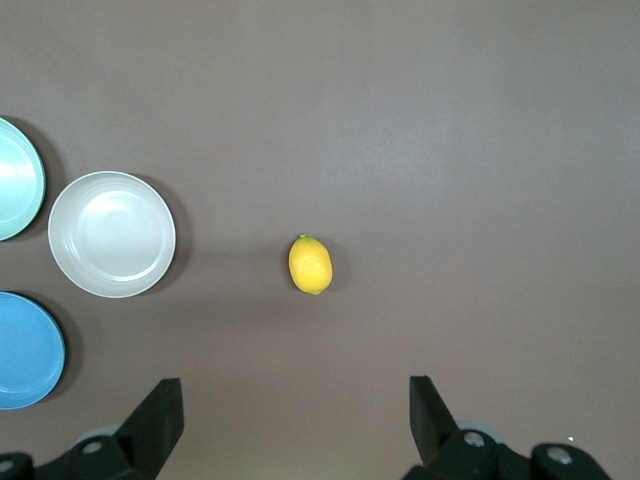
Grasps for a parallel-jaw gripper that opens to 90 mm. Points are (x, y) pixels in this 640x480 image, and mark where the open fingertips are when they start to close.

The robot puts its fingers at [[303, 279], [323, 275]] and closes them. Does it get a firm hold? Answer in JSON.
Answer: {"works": false, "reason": "too_narrow"}

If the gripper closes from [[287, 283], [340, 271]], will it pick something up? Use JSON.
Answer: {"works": true}

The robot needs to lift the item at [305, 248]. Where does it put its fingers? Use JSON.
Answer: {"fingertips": [[284, 264], [337, 262]]}

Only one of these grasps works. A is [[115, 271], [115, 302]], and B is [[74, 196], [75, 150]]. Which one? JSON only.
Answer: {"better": "A", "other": "finger_hits_object"}

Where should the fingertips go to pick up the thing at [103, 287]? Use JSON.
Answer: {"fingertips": [[55, 271], [93, 257]]}

